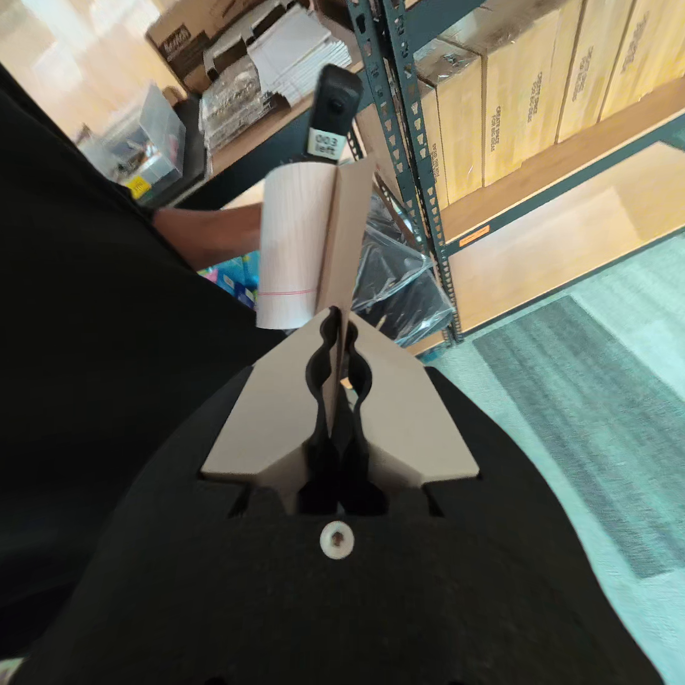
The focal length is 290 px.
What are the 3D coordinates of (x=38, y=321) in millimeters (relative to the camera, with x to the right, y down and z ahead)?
(-187, -13, 177)

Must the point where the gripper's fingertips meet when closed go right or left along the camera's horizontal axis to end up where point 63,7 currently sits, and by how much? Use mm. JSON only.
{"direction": "left", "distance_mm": 733}

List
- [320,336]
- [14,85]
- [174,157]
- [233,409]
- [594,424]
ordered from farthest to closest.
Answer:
[594,424], [174,157], [14,85], [320,336], [233,409]

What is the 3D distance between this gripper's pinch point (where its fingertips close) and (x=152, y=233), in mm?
274

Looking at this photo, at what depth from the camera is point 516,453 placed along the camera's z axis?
0.068m

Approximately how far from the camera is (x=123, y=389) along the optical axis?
20.1 cm

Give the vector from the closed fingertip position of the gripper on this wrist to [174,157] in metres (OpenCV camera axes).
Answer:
(-0.338, -0.358, 0.428)

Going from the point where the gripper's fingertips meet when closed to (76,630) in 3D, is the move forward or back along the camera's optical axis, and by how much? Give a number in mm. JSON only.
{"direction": "back", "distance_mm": 109}

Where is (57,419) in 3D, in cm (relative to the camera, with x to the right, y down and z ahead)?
(-16.4, 4.4, 16.5)

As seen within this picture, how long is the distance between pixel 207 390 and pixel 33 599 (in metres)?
0.147

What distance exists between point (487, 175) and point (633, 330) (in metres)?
0.881

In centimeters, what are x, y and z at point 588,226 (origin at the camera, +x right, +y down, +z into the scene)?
(109.9, -51.9, 128.5)

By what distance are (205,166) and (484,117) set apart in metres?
0.687

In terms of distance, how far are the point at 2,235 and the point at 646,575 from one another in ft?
4.915

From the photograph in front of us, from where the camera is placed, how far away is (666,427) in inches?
38.15

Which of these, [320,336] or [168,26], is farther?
[168,26]

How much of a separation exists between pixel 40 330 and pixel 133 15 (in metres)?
1.162

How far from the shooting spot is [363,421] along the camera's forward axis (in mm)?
76

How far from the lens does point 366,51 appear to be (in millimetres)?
477

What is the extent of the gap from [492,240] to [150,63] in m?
1.508

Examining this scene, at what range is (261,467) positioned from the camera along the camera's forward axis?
65 millimetres

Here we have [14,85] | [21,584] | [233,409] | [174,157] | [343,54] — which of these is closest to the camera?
[233,409]

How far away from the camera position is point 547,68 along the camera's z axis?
2.242ft

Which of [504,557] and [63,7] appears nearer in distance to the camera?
[504,557]

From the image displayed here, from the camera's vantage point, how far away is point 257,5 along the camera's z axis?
0.706m

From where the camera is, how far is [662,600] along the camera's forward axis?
2.682 feet

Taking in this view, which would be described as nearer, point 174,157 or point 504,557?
point 504,557
